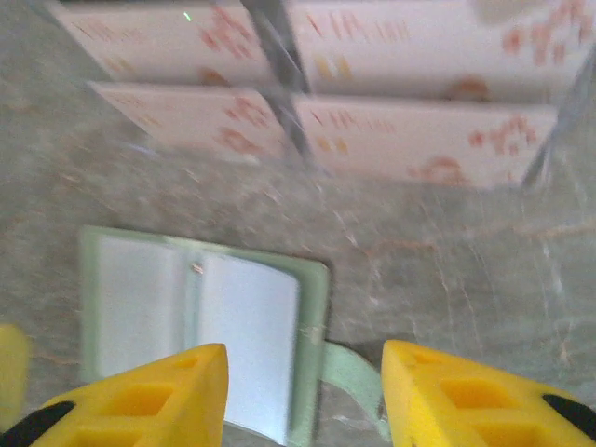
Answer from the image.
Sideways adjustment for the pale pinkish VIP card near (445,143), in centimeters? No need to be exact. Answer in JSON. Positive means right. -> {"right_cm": 5}
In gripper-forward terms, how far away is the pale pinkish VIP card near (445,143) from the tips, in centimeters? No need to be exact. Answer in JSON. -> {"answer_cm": 6}
